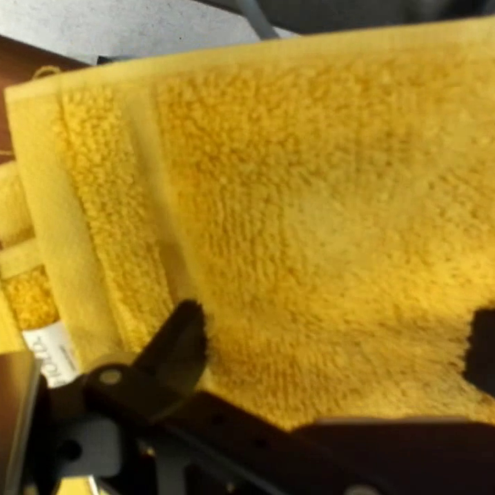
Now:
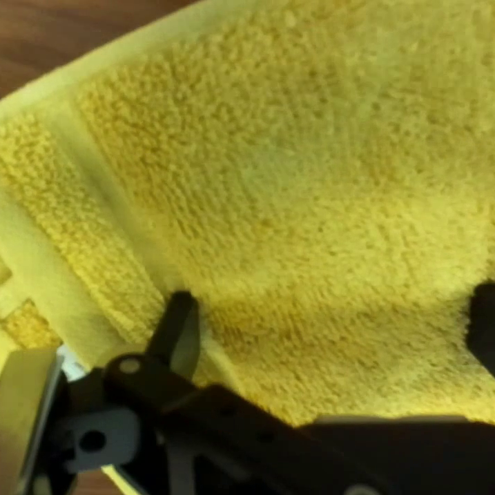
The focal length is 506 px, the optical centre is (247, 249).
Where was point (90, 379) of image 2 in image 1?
on the gripper
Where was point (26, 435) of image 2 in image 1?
on the gripper
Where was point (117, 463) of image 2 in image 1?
on the gripper
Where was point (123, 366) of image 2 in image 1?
on the gripper
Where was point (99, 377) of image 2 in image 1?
on the gripper
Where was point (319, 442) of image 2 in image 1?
on the gripper
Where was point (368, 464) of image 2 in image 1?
on the gripper
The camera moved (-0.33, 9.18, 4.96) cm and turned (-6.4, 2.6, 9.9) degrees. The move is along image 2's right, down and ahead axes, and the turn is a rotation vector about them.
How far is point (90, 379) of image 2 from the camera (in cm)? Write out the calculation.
In image 1: it moves with the camera, so can't triangulate
Depth ≈ 11.6 cm
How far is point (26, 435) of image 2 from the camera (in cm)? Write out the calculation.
In image 1: it moves with the camera, so can't triangulate
Depth ≈ 8.9 cm
